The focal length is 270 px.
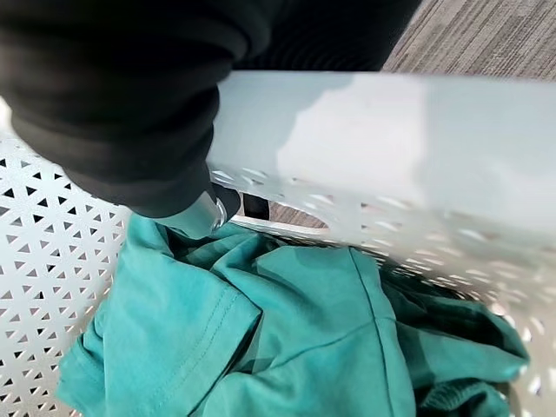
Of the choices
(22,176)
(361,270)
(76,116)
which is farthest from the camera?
(22,176)

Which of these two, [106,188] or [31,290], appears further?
[31,290]

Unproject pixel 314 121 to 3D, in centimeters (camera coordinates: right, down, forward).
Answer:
(1.1, -2.2, 6.1)

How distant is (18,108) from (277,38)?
0.182 feet

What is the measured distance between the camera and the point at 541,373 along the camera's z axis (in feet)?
0.28

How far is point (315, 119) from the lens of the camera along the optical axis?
61 mm

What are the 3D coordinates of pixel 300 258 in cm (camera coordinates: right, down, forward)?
(1.5, 1.6, 11.5)

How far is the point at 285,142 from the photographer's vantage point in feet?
0.21

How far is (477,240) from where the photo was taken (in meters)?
0.06

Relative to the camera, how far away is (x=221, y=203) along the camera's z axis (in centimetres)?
10.1

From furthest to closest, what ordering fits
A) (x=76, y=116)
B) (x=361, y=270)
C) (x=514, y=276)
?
(x=361, y=270)
(x=514, y=276)
(x=76, y=116)

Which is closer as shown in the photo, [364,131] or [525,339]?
[364,131]

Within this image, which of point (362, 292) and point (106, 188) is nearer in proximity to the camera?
point (106, 188)

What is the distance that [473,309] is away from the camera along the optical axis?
4.34 inches

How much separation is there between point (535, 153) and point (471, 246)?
0.091 feet

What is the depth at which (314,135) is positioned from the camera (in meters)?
0.06

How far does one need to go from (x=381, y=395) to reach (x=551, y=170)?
0.239 feet

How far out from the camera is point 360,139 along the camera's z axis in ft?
0.19

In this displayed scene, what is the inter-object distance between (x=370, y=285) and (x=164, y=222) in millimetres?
75

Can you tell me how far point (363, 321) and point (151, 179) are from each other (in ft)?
0.26

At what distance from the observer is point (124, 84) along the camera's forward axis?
0.151 ft

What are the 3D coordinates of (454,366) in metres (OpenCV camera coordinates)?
(0.066, 0.050, 0.095)

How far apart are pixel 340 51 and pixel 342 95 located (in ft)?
0.08
